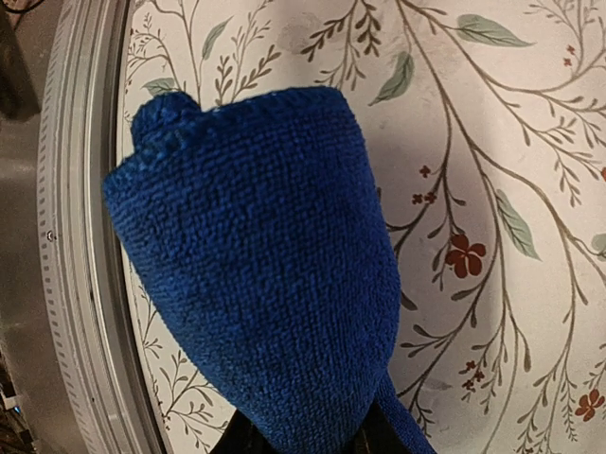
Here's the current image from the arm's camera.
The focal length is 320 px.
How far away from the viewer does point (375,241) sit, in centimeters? 6.7
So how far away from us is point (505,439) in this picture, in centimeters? 9.5
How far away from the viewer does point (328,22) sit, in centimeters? 12.5
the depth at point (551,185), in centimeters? 9.1
